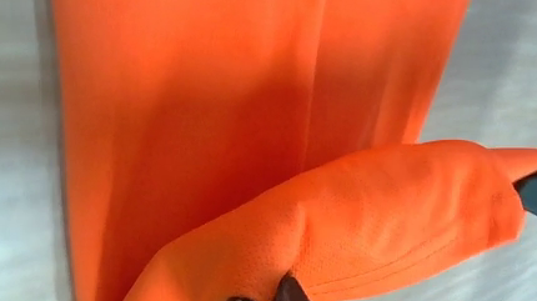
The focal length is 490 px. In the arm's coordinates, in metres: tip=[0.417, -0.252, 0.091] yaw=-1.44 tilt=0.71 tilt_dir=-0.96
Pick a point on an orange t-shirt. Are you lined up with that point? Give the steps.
Orange t-shirt: pixel (206, 108)
Going straight down, the gripper lands at: (164, 194)
Gap right in the picture ≈ 0.022 m
Gap up in the picture ≈ 0.031 m
Picture right, in the arm's axes = (cos(yaw), sin(yaw)) = (cos(-1.44), sin(-1.44)) = (0.130, -0.991)
Picture up, in the arm's axes = (-sin(yaw), cos(yaw)) = (0.991, 0.130)
Move = gap right × picture right + gap up × picture up = 0.022 × (0.130, -0.991) + 0.031 × (0.991, 0.130) = (0.034, -0.018) m
New position = tip + move = (0.417, -0.252) + (0.034, -0.018) = (0.451, -0.270) m
Distance to move = √(0.034² + (-0.018)²) = 0.038 m
Lined up (within 0.02 m)? 0.038 ≥ 0.02, so no
